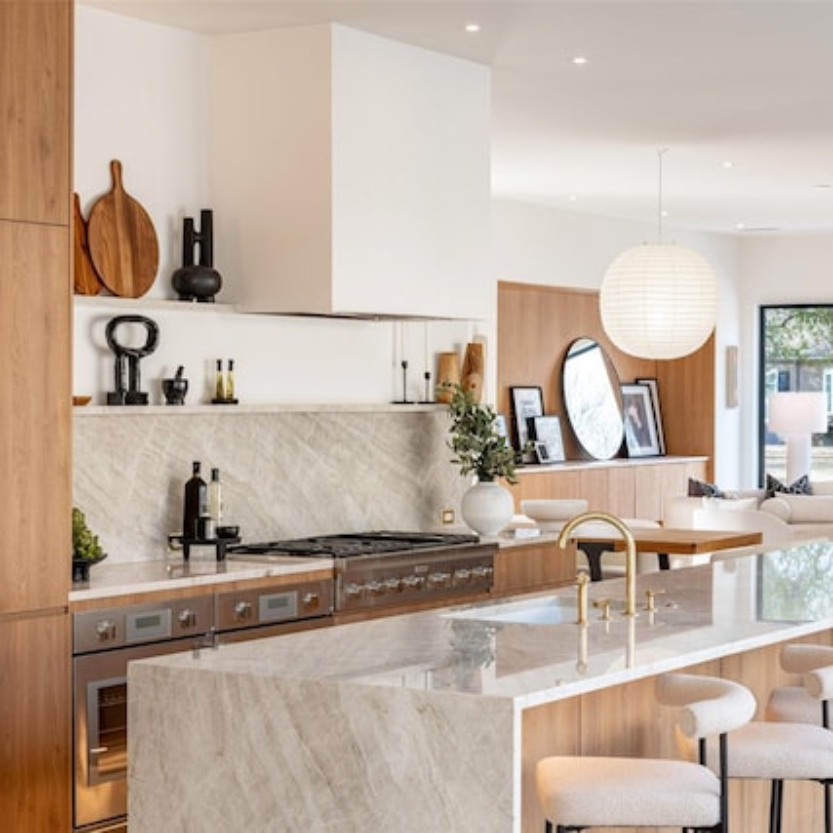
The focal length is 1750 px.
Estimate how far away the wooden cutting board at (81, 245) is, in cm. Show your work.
Endpoints: (77, 192), (79, 295)
Real size ~ 38.3 cm
Size in pixels = sqrt((79 - 77)**2 + (295 - 192)**2) = 103 px
Distance from the camera = focal length * real size / size in pixels = 1750 * 38.3 / 103 = 650.7 cm
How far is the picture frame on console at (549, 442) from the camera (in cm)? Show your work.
Endpoints: (542, 415), (550, 463)
Real size ~ 38.5 cm
Size in pixels = sqrt((550 - 542)**2 + (463 - 415)**2) = 49 px
Distance from the camera = focal length * real size / size in pixels = 1750 * 38.5 / 49 = 1375.0 cm
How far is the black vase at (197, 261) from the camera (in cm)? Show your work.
Endpoints: (201, 209), (213, 301)
Real size ~ 36.5 cm
Size in pixels = sqrt((213 - 201)**2 + (301 - 209)**2) = 93 px
Distance from the camera = focal length * real size / size in pixels = 1750 * 36.5 / 93 = 686.8 cm
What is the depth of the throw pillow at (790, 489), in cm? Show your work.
Endpoints: (765, 487), (810, 483)
Real size ~ 35.2 cm
Size in pixels = sqrt((810 - 765)**2 + (487 - 483)**2) = 45 px
Distance from the camera = focal length * real size / size in pixels = 1750 * 35.2 / 45 = 1368.9 cm
